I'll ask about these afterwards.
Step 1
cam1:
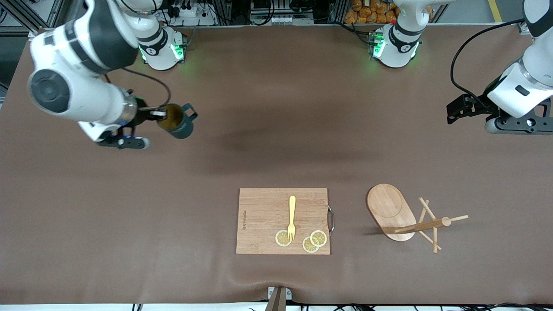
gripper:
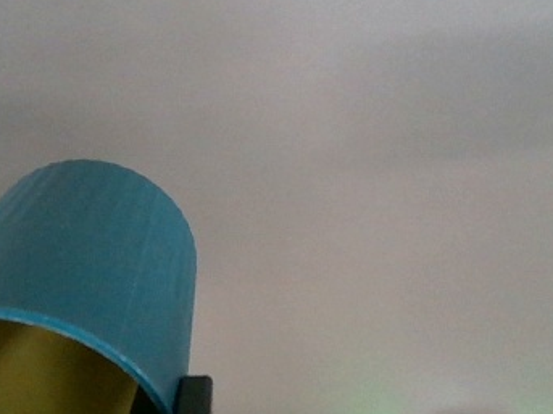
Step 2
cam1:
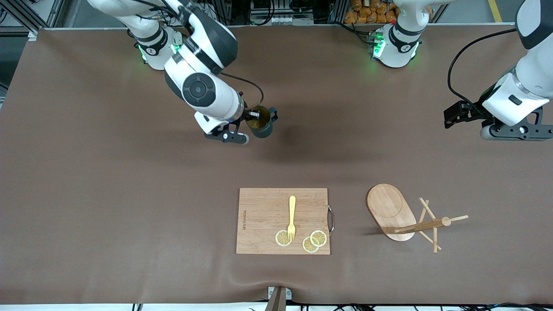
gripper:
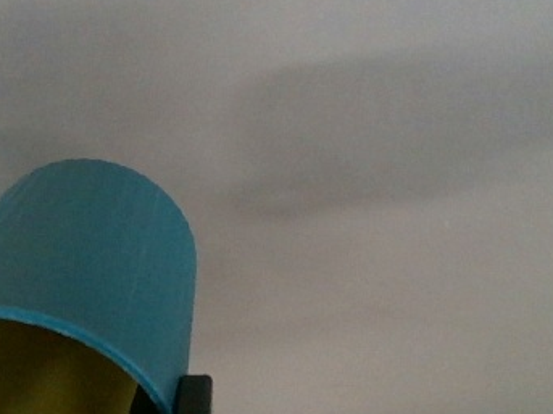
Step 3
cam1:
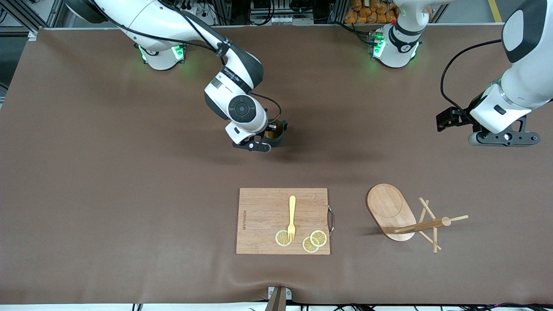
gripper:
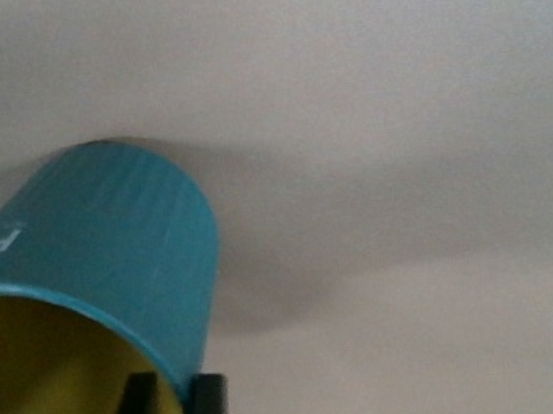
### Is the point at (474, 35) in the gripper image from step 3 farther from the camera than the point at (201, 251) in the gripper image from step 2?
no

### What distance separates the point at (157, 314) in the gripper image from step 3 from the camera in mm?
145 mm

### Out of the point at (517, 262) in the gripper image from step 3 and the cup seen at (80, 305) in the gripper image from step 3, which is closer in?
the cup seen at (80, 305) in the gripper image from step 3

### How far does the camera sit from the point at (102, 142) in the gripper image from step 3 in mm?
209 mm

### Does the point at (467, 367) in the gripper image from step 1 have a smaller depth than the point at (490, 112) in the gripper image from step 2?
no

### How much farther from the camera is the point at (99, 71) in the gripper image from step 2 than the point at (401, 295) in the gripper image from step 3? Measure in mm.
77 mm

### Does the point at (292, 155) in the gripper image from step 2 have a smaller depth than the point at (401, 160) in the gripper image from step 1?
yes

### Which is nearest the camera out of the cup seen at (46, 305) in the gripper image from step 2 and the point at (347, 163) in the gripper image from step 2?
the cup seen at (46, 305) in the gripper image from step 2

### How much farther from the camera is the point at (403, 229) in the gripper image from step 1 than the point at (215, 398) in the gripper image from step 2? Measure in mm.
71 mm

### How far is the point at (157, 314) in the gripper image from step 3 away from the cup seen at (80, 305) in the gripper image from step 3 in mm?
21 mm

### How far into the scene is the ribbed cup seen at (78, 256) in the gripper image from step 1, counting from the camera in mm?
143 mm

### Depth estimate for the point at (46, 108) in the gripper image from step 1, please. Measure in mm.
443 mm

